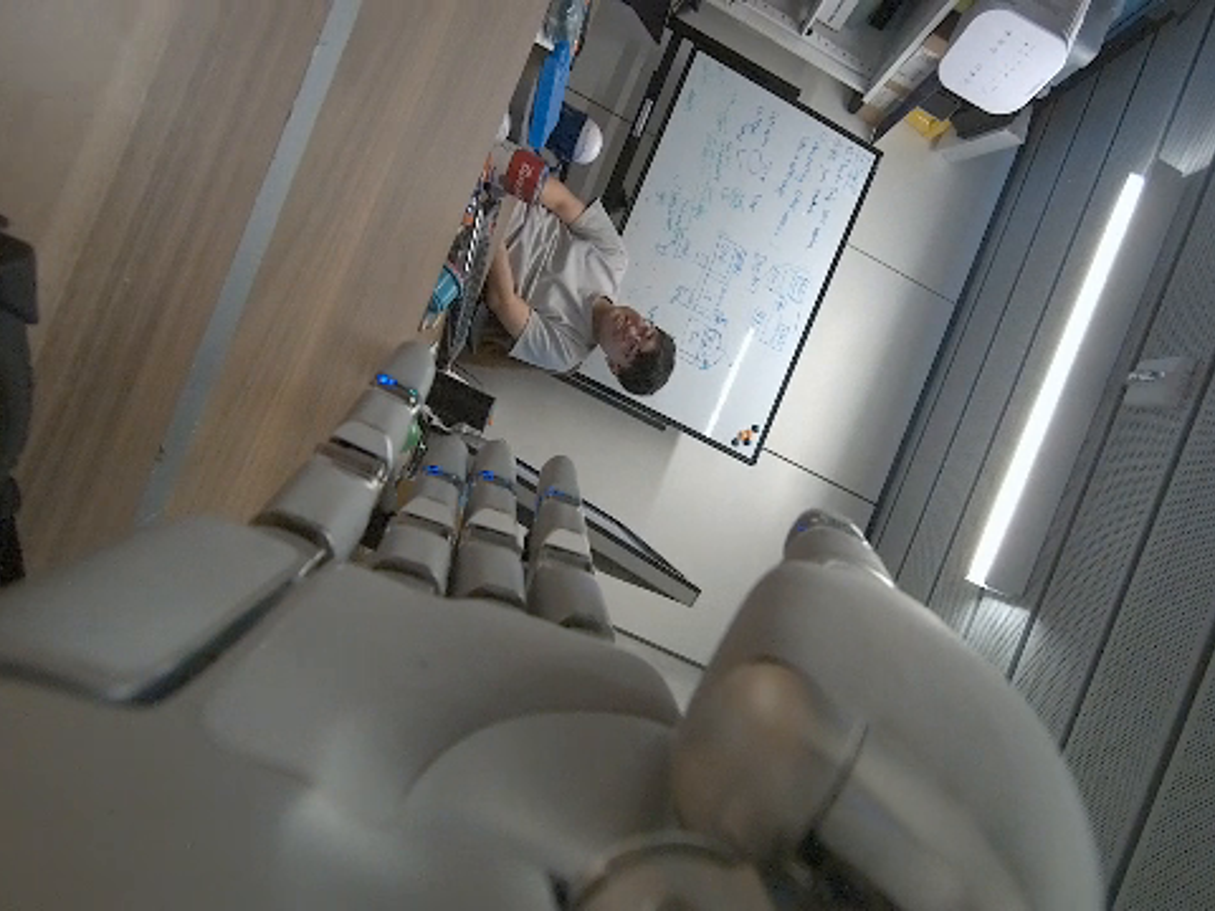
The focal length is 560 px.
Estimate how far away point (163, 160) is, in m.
0.177
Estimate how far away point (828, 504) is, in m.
2.211
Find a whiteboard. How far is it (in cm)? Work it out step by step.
Location: (760, 241)
Edge pixels: (618, 209), (824, 292)
Apparent size = √((824 - 618)² + (292 - 209)²) = 222 px
Physical size ≈ 76.9 cm
Depth = focal length · physical size / apparent size = 560 · 76.9 / 222 = 194.0 cm
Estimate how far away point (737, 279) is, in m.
1.946
